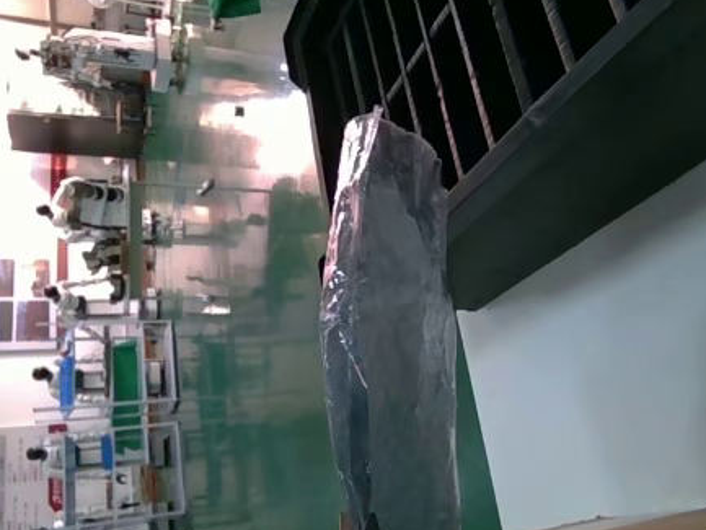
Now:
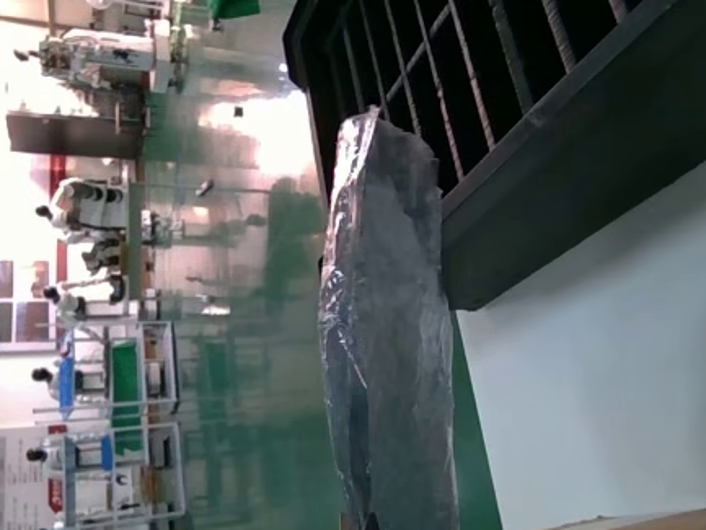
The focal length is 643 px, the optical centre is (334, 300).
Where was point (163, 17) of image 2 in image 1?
[164, 16]
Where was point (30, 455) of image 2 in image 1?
[30, 454]
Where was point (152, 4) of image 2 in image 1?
[153, 3]
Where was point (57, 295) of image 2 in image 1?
[58, 295]
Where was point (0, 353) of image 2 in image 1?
[1, 351]
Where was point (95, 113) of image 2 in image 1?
[96, 112]
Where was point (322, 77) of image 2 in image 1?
[322, 77]
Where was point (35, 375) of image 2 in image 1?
[35, 374]
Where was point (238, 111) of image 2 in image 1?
[239, 111]
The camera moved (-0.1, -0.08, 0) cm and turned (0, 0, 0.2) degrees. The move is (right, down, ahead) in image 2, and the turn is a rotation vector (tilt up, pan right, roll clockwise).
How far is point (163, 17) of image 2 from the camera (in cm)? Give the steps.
Match in image 1: (164, 16)
Lens distortion: small
Corrected for the turn = (164, 16) rotated by (0, 0, -0.2) degrees = (163, 17)
Shift in x = 163 − 163 = 0 px, too small to triangulate
Depth ≈ 565.5 cm
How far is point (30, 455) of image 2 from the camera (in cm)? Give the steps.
Match in image 1: (30, 454)
Lens distortion: small
Corrected for the turn = (30, 454) rotated by (0, 0, -0.2) degrees = (31, 455)
Shift in x = 31 − 30 = 1 px, too small to triangulate
Depth ≈ 615.8 cm
